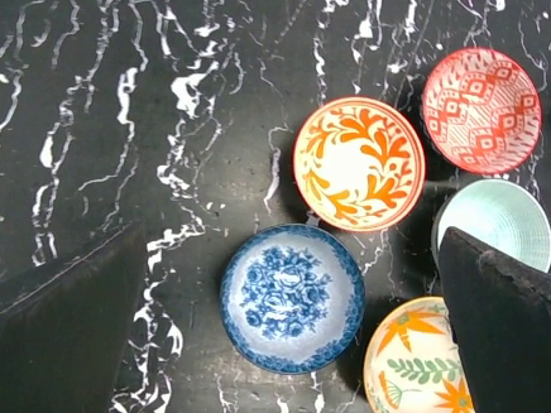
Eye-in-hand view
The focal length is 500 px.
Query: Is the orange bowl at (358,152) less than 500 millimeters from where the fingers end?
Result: Yes
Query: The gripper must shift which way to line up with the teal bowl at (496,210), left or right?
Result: Right
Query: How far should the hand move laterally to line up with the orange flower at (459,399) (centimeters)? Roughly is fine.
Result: 14 centimeters right
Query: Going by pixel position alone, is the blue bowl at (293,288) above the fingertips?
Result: No
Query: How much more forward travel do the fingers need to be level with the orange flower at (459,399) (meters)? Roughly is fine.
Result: 0.04 meters
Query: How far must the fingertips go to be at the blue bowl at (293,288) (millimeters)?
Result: 304 millimeters
